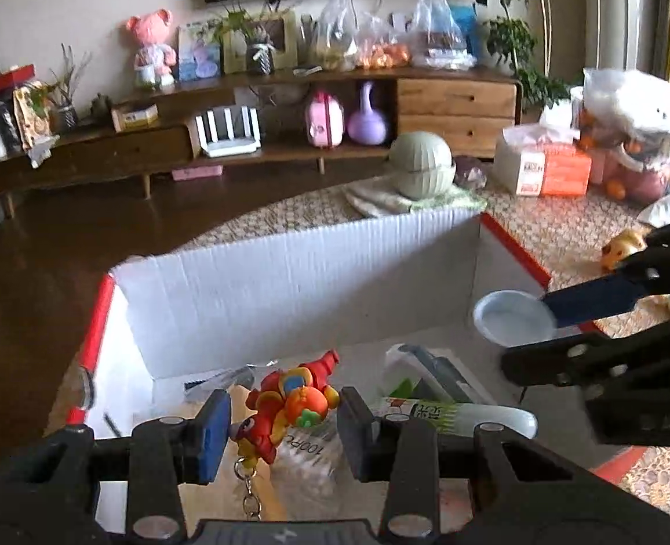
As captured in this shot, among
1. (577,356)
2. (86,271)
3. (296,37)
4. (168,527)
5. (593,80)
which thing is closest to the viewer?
(168,527)

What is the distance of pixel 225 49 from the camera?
5.528 feet

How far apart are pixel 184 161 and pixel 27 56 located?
1.16 metres

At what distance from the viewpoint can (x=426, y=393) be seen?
249 mm

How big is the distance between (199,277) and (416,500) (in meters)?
0.25

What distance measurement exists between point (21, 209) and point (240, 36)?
4.904 feet

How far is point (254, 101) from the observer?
181.9 centimetres

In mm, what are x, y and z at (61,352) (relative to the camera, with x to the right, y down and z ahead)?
(-810, 233, 1095)

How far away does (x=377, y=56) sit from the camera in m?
1.58

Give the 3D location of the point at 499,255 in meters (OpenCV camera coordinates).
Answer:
(0.117, -0.013, 0.294)

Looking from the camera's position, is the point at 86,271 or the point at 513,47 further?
the point at 513,47

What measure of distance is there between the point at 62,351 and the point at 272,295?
1.12 meters

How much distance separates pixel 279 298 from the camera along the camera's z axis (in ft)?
1.02

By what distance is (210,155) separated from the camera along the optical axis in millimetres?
1745

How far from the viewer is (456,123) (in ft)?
5.28

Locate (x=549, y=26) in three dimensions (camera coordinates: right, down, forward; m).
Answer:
(0.946, -1.046, 1.480)

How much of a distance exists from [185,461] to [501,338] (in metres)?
0.14

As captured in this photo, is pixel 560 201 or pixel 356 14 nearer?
pixel 560 201

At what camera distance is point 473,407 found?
0.21 meters

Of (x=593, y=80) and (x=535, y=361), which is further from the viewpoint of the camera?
(x=593, y=80)

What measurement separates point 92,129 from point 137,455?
2049 millimetres

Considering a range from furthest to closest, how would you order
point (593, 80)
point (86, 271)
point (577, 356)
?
point (86, 271) > point (593, 80) > point (577, 356)

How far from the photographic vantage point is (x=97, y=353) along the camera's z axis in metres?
0.21
